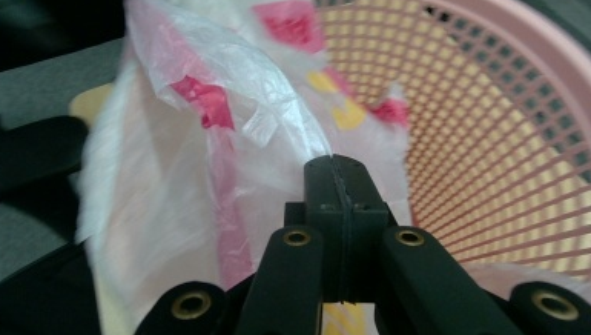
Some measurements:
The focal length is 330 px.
The surface at [63, 86] has a depth from the camera of 1292 mm.
The z-distance from the camera to the surface at [33, 332] is 397 mm.
From the viewpoint of this photo, the surface at [39, 245] is 1105 mm away.
The surface at [539, 80] appears at a camera distance of 199 mm.
